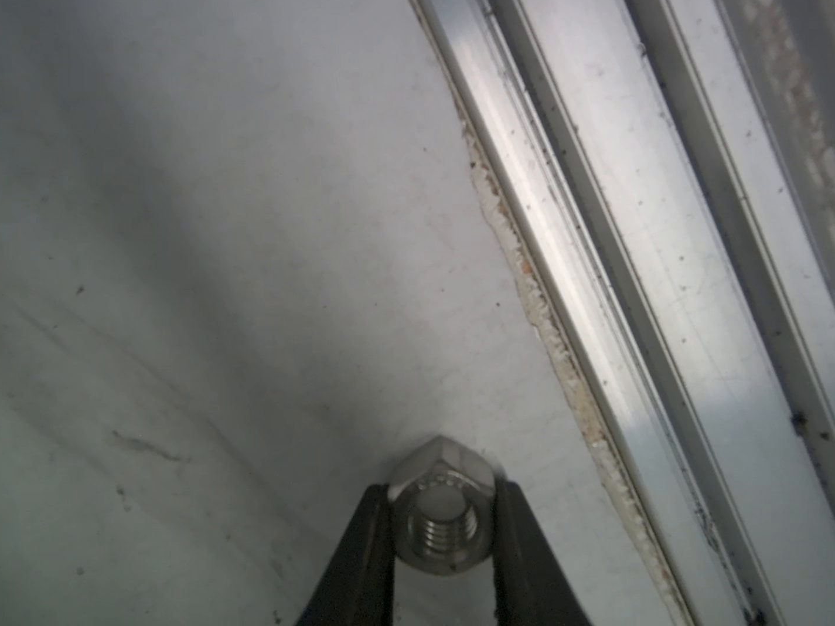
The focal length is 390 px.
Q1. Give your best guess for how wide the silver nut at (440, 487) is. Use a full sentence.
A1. The silver nut at (440, 487) is roughly 22 mm across.

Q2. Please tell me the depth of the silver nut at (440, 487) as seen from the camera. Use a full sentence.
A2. The camera's distance to the silver nut at (440, 487) comes out to 88 mm.

